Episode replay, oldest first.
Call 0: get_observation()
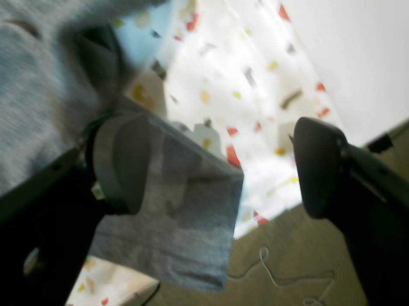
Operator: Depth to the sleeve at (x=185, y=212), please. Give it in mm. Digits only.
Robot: 196
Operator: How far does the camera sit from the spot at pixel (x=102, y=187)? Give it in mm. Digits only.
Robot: 75
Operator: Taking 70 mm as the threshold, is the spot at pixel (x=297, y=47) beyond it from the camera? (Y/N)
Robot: Y
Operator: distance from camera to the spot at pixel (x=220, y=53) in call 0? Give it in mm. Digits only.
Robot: 172
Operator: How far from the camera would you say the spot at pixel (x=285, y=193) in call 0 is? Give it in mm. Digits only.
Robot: 189
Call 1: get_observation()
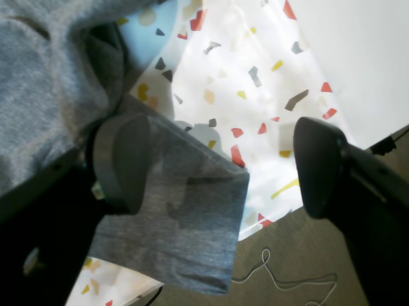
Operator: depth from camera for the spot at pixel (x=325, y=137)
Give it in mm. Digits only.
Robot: 78
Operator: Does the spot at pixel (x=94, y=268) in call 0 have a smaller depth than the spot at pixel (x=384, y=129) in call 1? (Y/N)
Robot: N
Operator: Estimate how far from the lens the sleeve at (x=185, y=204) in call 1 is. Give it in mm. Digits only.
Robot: 193
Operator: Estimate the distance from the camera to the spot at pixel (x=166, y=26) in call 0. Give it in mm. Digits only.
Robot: 171
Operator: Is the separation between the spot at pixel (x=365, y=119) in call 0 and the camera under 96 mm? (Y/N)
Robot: N
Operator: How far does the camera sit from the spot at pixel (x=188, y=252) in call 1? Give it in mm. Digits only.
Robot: 199
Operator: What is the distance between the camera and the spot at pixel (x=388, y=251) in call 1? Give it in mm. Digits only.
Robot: 56
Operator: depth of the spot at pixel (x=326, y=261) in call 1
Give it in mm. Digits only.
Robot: 1056
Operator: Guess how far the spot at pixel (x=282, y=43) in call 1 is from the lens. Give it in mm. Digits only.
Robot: 162
